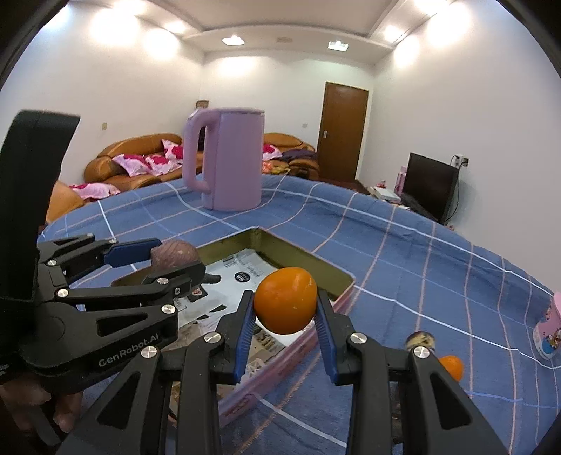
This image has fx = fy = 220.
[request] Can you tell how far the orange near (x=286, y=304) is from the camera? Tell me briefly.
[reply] Close to 100 millimetres.
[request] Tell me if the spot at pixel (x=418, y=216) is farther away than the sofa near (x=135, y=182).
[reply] Nope.
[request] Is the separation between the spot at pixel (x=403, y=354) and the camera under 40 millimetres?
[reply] Nope.
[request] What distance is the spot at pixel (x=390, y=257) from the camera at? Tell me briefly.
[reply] Roughly 328 millimetres from the viewpoint.
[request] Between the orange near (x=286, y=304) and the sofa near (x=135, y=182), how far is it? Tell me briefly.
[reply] Roughly 2121 millimetres.
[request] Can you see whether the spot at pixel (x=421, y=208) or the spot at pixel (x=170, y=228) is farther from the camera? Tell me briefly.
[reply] Probably the spot at pixel (x=421, y=208).
